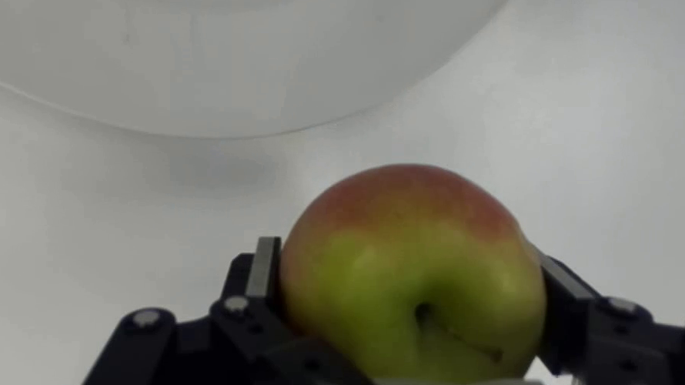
the apple at pixel 409,269 observed depth	126 millimeters.
depth of the spot at 658,145	260 millimeters.
deeper object, the spot at 222,9 vs the spot at 392,325	The spot at 222,9.
the spot at 247,228 distance from lens	216 millimeters.
the spot at 198,192 depth	208 millimeters.
measured depth of the spot at 487,72	229 millimeters.
